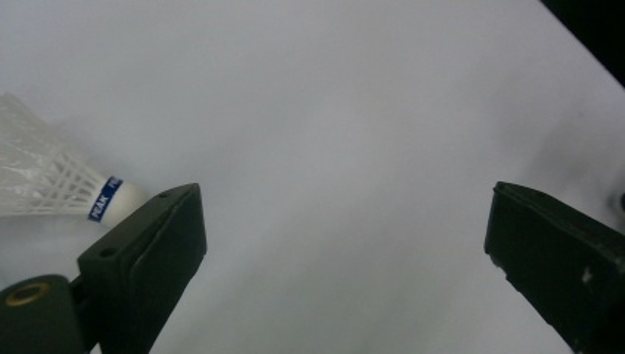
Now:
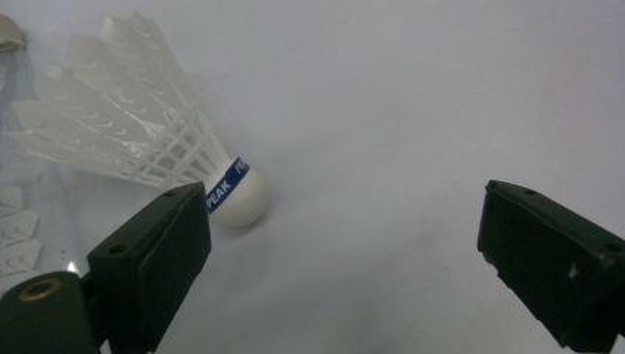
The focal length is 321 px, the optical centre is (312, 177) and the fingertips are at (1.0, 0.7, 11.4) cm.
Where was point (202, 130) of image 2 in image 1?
[74, 164]
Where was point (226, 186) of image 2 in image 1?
[104, 199]
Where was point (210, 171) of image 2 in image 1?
[89, 191]
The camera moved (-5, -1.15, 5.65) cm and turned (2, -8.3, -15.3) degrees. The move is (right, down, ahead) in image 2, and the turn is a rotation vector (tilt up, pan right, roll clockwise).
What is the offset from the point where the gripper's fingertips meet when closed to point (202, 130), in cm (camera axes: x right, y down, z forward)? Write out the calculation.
Same point in image 1: (74, 164)
Lens distortion: small
With the camera's turn undone = (74, 164) rotated by (-2, 8.3, 15.3) degrees = (149, 125)
Shift in x = 149 - 202 = -53 px
Pixels from centre = 149 - 312 = -163 px
Depth = (focal length * move right - pixels from centre * move ahead) / shift = (321 * (-5) - (-163) * 5.65) / (-53) = (-1605 - (-920.95)) / (-53) = -684.05 / (-53) = 12.9 cm
Right of the camera = (x - centre x) * depth / focal length = (202 - 312) * 12.9 / 321 = -4.4 cm
Down from the camera = (y - centre y) * depth / focal length = (130 - 177) * 12.9 / 321 = -1.9 cm
From the fingertips = (right, down, depth) - fingertips = (-4.4, -1.9, 12.9) - (1.0, 0.7, 11.4) = (-5.4, -2.6, 1.5) cm
Is that point where the fingertips would close? no
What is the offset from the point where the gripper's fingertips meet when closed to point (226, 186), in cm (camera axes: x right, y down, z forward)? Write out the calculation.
Same point in image 1: (104, 199)
Lens distortion: small
With the camera's turn undone = (104, 199) rotated by (-2, 8.3, 15.3) degrees = (164, 162)
Shift in x = 164 - 226 = -62 px
Pixels from centre = 164 - 312 = -148 px
Depth = (focal length * move right - pixels from centre * move ahead) / shift = (321 * (-5) - (-148) * 5.65) / (-62) = (-1605 - (-836.2)) / (-62) = -768.8 / (-62) = 12.4 cm
Right of the camera = (x - centre x) * depth / focal length = (226 - 312) * 12.4 / 321 = -3.3 cm
Down from the camera = (y - centre y) * depth / focal length = (186 - 177) * 12.4 / 321 = 0.3 cm
From the fingertips = (right, down, depth) - fingertips = (-3.3, 0.3, 12.4) - (1.0, 0.7, 11.4) = (-4.3, -0.4, 1.0) cm
Is that point where the fingertips would close? maybe
